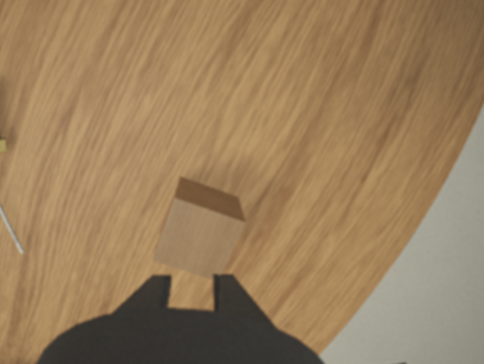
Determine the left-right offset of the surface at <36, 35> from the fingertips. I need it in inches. left: 4.8
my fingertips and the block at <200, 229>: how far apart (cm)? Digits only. 9.3
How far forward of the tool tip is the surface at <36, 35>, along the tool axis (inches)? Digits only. 5.2
